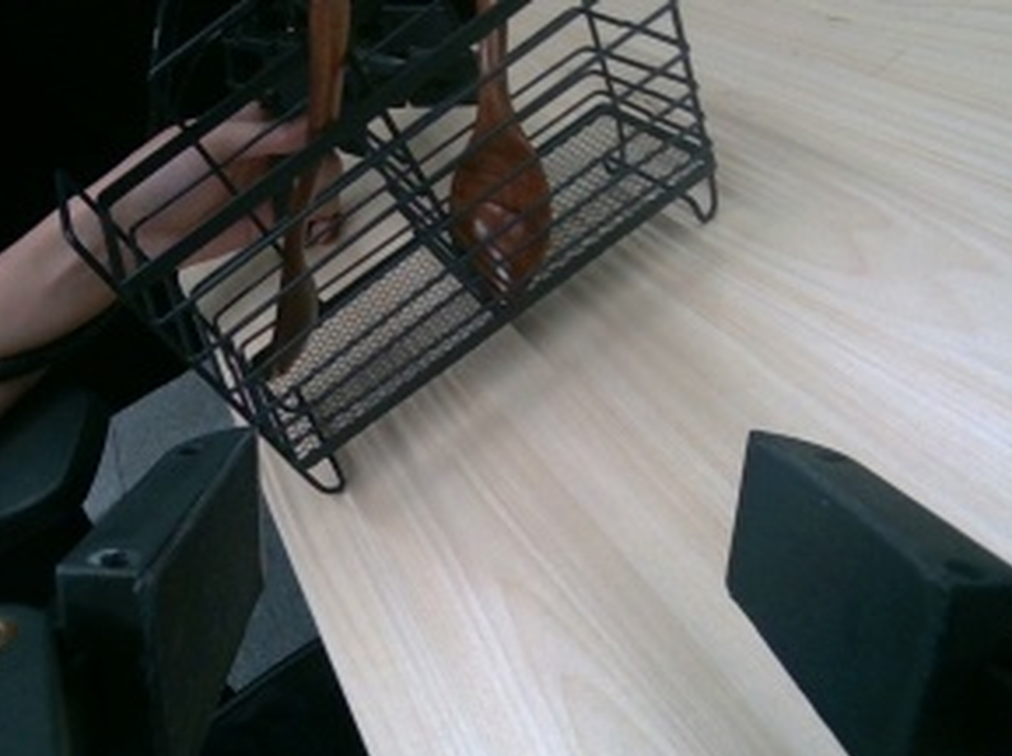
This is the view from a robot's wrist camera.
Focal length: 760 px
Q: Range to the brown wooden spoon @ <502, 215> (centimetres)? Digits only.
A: 28.6
